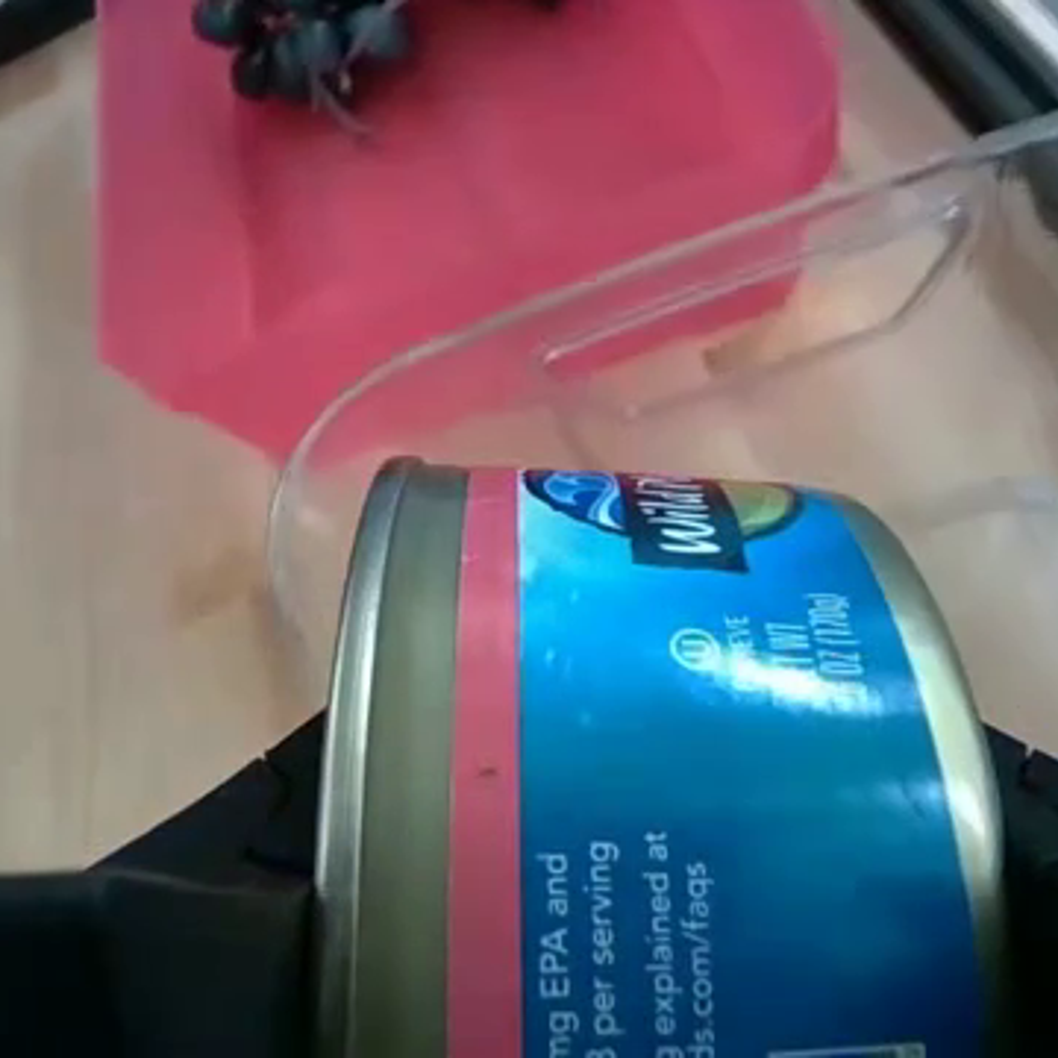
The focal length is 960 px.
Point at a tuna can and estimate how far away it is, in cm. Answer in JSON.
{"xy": [656, 865], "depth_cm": 5.4}
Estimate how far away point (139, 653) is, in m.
0.272
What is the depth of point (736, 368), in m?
0.259
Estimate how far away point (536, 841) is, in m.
0.055
